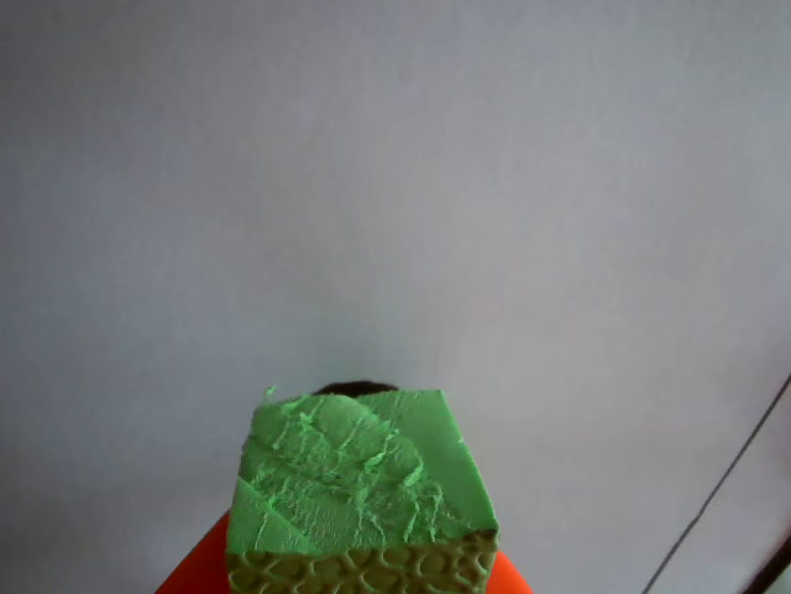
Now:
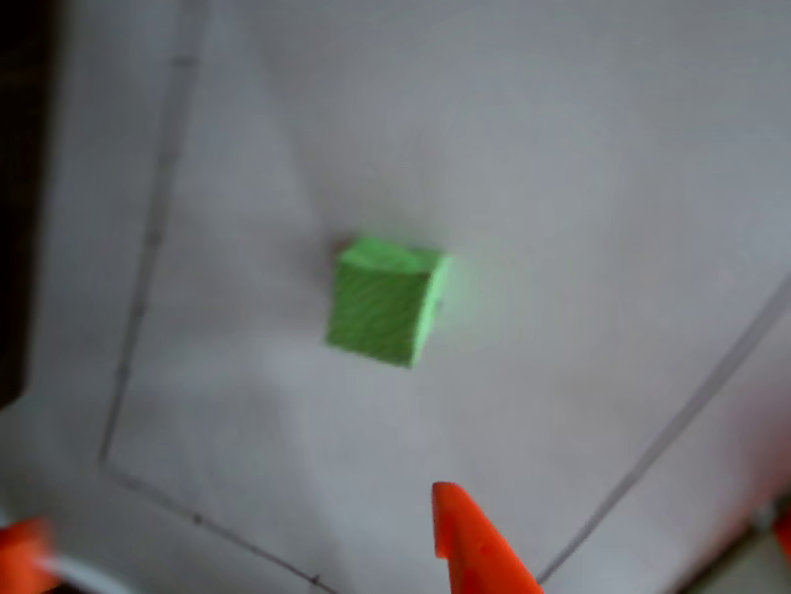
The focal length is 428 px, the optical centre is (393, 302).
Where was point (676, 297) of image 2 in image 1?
[646, 299]
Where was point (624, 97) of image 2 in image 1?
[521, 36]
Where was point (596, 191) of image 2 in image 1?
[515, 191]
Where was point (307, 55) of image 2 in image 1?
out of view
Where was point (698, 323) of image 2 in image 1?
[677, 321]
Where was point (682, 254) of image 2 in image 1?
[643, 243]
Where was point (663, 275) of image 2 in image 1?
[625, 277]
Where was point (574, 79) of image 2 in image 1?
[438, 23]
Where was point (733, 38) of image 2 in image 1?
out of view
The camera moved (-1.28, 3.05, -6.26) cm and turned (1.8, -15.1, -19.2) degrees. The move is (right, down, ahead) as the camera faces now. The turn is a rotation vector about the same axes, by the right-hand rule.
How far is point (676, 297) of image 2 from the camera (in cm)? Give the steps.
In image 1: (646, 299)
Lens distortion: small
Corrected for the turn = (646, 299) rotated by (-1.8, 15.1, 19.2) degrees = (810, 438)
Disparity in y = 438 − 297 = 141 px
Pixels from centre = 438 − 302 = 136 px
Depth = (focal length × move down − pixels from centre × move ahead) / disparity = (428 × 3.05 − 136 × (-6.26)) / 141 = (1305.4 − (-851.36)) / 141 = 2156.76 / 141 = 15.3 cm
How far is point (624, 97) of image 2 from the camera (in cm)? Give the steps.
In image 1: (521, 36)
Lens distortion: small
Corrected for the turn = (521, 36) rotated by (-1.8, 15.1, 19.2) degrees = (747, 99)
Disparity in x = 747 − 624 = 123 px
Pixels from centre = 747 − 393 = 354 px
Depth = (focal length × move right − pixels from centre × move ahead) / disparity = (428 × (-1.28) − 354 × (-6.26)) / 123 = (-547.84 − (-2216.04)) / 123 = 1668.2 / 123 = 13.6 cm
